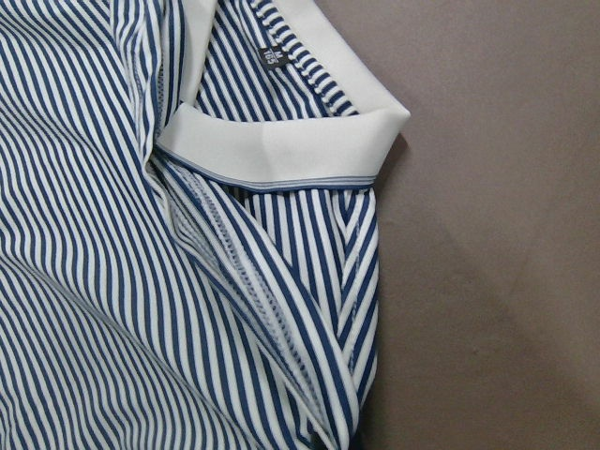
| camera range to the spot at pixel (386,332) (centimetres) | 21.4 |
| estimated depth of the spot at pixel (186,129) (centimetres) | 23.8 |
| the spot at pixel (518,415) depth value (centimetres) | 19.6 |
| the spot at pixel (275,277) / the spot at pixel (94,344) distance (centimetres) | 12.2 |
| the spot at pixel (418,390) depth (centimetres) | 20.7 |
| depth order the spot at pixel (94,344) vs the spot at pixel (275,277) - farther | spot at pixel (94,344) |
